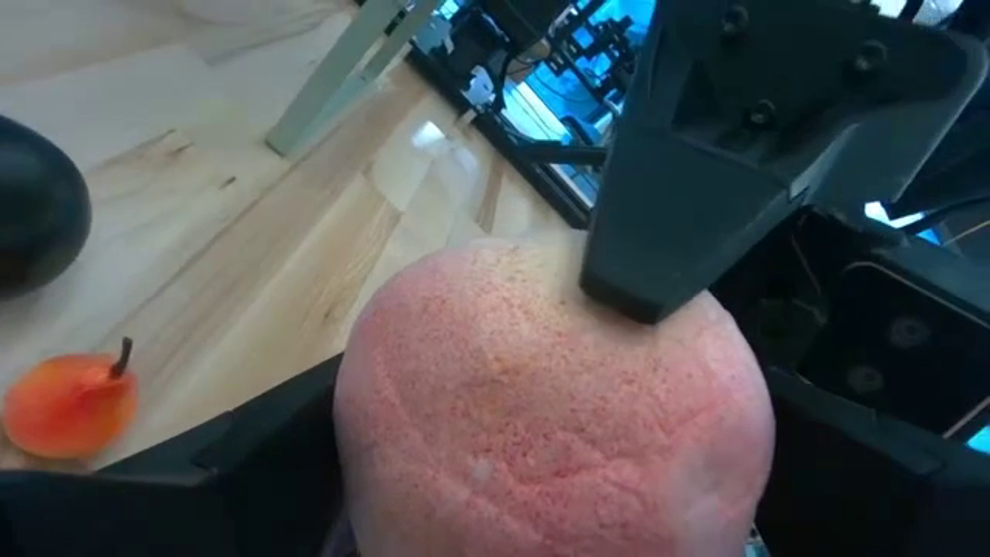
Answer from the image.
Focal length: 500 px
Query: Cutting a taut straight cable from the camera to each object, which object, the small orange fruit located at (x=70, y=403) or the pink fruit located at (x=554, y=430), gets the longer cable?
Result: the small orange fruit
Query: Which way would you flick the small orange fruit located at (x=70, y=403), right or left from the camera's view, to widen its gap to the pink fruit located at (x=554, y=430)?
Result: left
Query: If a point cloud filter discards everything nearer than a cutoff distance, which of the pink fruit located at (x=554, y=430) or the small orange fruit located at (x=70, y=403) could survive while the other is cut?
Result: the small orange fruit
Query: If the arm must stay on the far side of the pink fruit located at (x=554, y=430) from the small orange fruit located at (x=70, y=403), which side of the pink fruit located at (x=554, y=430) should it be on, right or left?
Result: right
